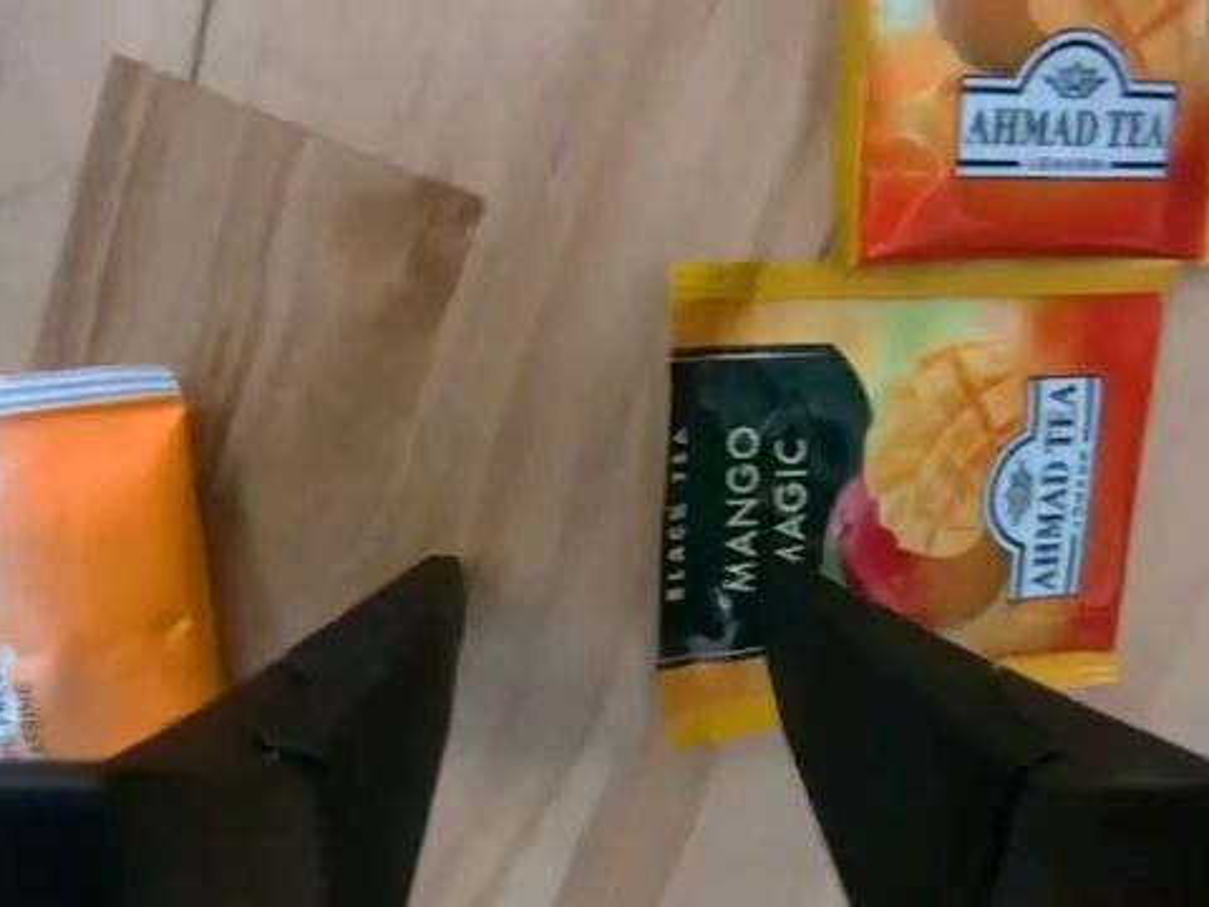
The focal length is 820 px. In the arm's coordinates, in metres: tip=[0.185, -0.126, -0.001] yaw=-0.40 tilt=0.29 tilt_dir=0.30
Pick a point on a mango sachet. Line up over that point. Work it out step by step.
Mango sachet: at (902, 500)
Spot straight below the gripper: (616, 596)
Offset right in the picture ≈ 0.042 m
Offset up in the picture ≈ 0.012 m
Picture right, in the arm's axes = (cos(yaw), sin(yaw)) = (cos(-0.40), sin(-0.40)) = (0.921, -0.389)
Picture up, in the arm's axes = (-sin(yaw), cos(yaw)) = (0.389, 0.921)
Move = offset right · picture right + offset up · picture up = 0.042 · (0.921, -0.389) + 0.012 · (0.389, 0.921) = (0.043, -0.005) m
Target = tip + move = (0.185, -0.126) + (0.043, -0.005) = (0.228, -0.131) m
Length of the move = √(0.043² + (-0.005)²) = 0.043 m
Lined up already (within 0.02 m)? 0.043 ≥ 0.02, so no
